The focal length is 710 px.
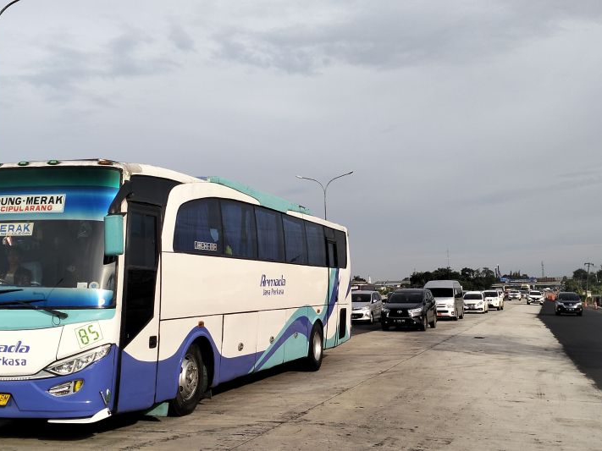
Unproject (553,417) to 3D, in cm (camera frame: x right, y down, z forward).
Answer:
(345, 263, 973)

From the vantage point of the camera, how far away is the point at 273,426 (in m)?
8.68

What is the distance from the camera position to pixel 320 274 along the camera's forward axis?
16.1 m

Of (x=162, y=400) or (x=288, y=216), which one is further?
(x=288, y=216)

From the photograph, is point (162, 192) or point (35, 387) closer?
point (35, 387)

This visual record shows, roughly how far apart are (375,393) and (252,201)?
382cm

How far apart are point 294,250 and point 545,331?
18.8 meters

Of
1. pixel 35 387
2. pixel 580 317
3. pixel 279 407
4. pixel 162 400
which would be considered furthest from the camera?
pixel 580 317

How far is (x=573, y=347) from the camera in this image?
854 inches

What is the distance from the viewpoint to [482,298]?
51706 millimetres

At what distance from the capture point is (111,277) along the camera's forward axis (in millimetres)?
7661

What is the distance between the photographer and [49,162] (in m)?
8.11

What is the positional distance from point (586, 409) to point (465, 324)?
2454cm

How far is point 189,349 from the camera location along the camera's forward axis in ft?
31.3

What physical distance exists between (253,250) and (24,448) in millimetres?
5402

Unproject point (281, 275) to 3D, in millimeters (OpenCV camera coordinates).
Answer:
(-369, 944, 13371)

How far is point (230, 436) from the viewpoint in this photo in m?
8.10

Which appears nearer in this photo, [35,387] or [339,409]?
[35,387]

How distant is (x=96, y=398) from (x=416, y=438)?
3586mm

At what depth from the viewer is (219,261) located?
1051 cm

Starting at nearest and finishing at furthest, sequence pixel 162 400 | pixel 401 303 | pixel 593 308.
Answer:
1. pixel 162 400
2. pixel 401 303
3. pixel 593 308

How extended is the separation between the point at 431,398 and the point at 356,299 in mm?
24303

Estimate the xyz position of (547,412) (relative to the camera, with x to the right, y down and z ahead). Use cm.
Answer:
(351, 266, 1014)
